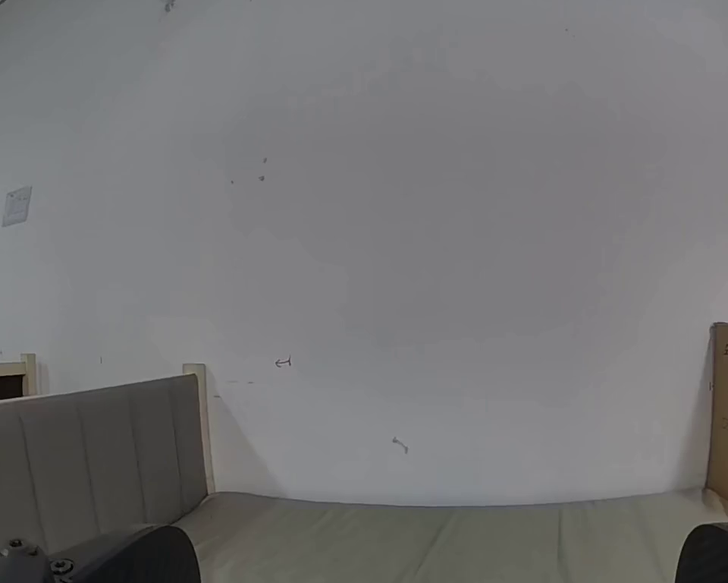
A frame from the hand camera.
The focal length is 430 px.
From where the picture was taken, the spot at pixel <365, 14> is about 1.27 metres away.
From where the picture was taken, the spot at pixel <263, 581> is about 0.69 metres away.
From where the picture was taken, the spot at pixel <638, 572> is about 0.58 metres away.
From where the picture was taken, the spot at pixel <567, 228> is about 1.07 metres away.
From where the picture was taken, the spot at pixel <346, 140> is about 1.23 metres away.
